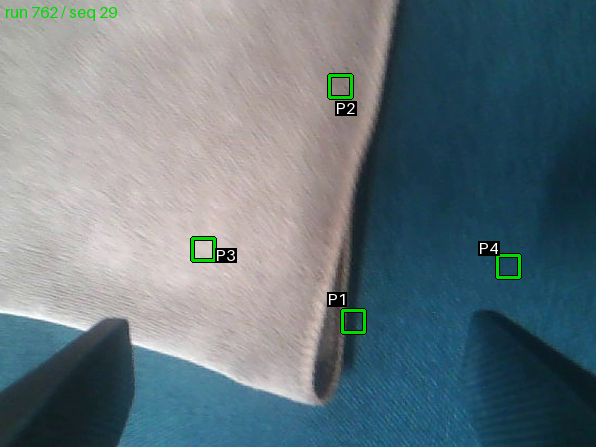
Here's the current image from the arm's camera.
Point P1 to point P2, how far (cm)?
5.9
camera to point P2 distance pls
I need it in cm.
14.4
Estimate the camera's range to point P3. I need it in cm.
17.1
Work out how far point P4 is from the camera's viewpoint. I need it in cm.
14.9
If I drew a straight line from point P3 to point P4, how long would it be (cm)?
7.6
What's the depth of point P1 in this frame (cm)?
16.4
